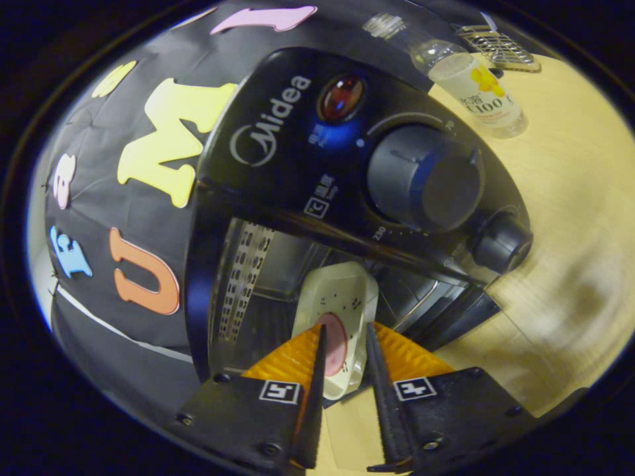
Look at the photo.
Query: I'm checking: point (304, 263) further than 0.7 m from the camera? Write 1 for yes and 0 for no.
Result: 0
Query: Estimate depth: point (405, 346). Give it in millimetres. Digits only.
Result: 88
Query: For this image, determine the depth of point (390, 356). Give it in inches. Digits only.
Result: 3.2
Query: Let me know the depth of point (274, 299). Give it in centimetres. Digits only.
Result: 39.4
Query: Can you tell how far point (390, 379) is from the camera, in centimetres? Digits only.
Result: 6.1
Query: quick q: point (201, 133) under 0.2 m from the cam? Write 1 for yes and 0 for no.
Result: 0
